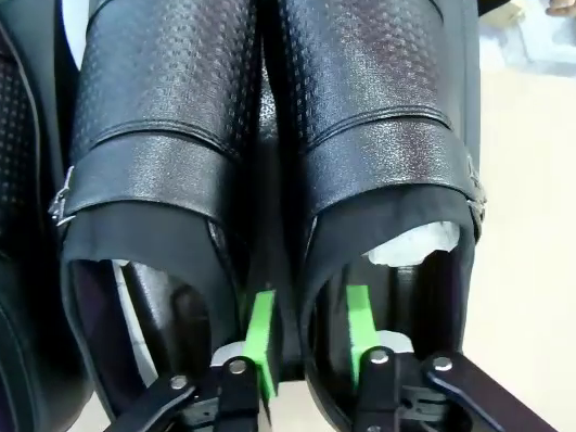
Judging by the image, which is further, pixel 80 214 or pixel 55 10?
pixel 55 10

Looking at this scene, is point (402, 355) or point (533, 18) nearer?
point (402, 355)

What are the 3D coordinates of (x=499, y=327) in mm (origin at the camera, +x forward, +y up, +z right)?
(295, -97, 180)

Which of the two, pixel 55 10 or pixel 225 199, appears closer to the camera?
pixel 225 199

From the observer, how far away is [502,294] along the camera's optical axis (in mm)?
295

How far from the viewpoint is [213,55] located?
0.435 ft

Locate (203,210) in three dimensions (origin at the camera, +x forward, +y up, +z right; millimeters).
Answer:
(116, 2, -25)

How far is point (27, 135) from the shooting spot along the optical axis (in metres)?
0.16

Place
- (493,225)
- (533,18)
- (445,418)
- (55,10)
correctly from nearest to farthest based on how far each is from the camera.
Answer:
(445,418) < (55,10) < (493,225) < (533,18)

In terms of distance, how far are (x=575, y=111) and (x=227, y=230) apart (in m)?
0.36

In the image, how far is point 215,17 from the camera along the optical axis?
13.6cm

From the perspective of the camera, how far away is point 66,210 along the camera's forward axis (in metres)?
0.12

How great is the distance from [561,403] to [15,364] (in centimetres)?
44.3

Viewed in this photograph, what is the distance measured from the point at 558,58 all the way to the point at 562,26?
0.21 m

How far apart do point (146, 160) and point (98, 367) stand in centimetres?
9.3

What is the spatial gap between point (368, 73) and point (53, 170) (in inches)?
6.40

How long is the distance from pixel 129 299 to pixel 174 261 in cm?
7.9

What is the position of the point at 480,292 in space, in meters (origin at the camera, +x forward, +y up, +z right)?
(0.294, -0.064, 0.157)

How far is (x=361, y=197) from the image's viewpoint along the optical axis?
109 mm

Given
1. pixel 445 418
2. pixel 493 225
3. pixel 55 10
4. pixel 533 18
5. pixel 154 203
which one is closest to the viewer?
pixel 445 418

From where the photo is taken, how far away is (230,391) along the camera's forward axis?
0.09 meters

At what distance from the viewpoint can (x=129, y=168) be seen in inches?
4.47

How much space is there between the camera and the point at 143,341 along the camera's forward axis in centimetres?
17.3
